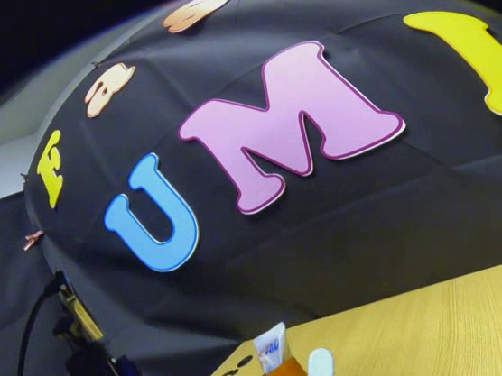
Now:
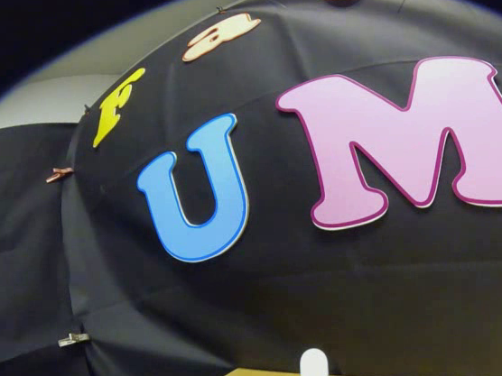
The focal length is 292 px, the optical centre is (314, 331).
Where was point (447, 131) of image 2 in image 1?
[302, 113]
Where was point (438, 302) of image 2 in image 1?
[354, 238]
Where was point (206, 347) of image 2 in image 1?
[211, 332]
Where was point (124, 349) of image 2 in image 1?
[149, 359]
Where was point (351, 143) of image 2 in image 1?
[242, 148]
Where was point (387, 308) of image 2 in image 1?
[321, 255]
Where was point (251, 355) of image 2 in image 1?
[247, 326]
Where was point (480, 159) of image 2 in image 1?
[333, 124]
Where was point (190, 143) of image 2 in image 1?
[132, 184]
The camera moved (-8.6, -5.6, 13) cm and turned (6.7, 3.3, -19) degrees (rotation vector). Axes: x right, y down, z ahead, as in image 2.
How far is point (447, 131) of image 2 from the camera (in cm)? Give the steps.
In image 1: (302, 113)
Lens distortion: too large to triangulate
Depth by eye ≈ 25.4 cm
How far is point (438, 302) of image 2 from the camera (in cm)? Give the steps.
In image 1: (354, 238)
Lens distortion: too large to triangulate
Depth by eye ≈ 38.7 cm
